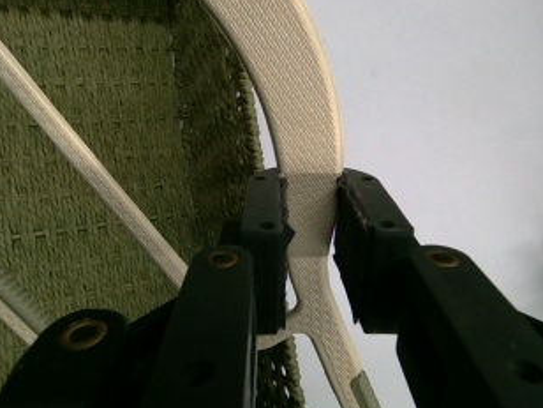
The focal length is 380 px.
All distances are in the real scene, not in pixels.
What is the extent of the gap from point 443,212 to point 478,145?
0.359 ft

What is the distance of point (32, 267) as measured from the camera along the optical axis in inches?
9.67

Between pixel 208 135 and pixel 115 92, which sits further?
pixel 115 92

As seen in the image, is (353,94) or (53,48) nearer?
(53,48)

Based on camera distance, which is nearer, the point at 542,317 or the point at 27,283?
the point at 27,283

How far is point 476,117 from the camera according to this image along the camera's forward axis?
46.3cm

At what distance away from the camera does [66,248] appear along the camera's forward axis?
25.4 cm

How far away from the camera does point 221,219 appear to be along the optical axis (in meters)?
0.252

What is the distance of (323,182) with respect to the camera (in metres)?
0.091

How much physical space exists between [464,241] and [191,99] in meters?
0.344

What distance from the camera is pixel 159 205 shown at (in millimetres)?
282

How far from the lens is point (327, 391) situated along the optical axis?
0.336m

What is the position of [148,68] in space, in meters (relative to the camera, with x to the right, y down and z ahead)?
(-0.091, -0.101, 0.288)

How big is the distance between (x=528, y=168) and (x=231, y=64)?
0.476 meters

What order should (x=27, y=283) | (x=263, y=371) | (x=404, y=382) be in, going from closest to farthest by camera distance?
(x=263, y=371) < (x=27, y=283) < (x=404, y=382)

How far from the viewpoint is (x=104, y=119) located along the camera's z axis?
271mm

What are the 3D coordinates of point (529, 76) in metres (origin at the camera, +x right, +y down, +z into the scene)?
(0.366, -0.180, 0.525)

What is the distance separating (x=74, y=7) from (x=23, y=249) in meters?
0.168

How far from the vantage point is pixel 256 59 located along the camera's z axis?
0.084m

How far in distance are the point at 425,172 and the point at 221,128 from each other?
273mm

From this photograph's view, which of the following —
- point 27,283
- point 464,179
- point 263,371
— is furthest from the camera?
point 464,179

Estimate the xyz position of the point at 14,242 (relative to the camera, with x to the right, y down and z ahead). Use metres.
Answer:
(-0.160, 0.024, 0.244)

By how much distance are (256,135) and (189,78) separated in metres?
0.105
